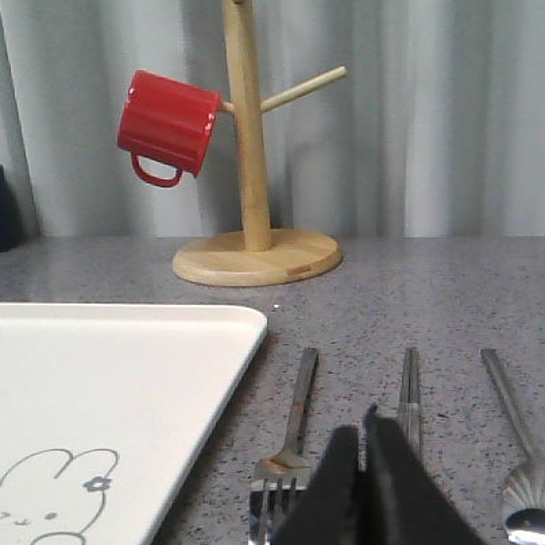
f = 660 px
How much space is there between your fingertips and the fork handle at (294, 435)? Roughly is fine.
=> About 21 centimeters.
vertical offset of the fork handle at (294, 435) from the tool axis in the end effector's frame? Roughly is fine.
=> Down 11 centimeters.
